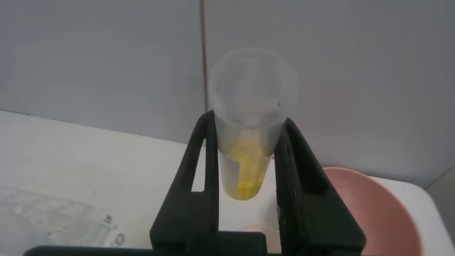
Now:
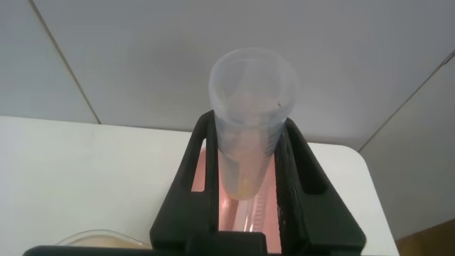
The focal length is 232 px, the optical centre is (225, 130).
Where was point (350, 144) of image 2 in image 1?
[416, 182]
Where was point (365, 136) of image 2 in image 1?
[432, 178]
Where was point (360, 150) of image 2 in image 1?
[426, 187]
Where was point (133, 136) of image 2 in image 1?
hidden
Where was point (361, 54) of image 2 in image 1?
[435, 114]
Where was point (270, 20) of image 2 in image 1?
[367, 89]
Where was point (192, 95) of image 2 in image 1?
hidden
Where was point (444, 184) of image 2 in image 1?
out of view
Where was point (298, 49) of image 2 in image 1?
[384, 108]
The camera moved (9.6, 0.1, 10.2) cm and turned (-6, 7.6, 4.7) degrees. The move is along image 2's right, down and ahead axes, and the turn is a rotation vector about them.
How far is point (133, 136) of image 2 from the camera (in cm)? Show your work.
Match in image 1: hidden, so can't triangulate
Depth ≈ 32.6 cm
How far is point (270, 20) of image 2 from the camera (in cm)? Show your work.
Match in image 1: (367, 89)
Lens distortion: small
Corrected for the turn = (367, 89) rotated by (6, -7.6, -4.7) degrees = (326, 57)
Shift in x = 326 - 270 = 56 px
Pixels from centre = 326 - 225 = 101 px
Depth = (focal length * move right - pixels from centre * move ahead) / shift = (232 * 9.6 - 101 * 10.2) / 56 = (2227.2 - 1030.2) / 56 = 1197 / 56 = 21.4 cm
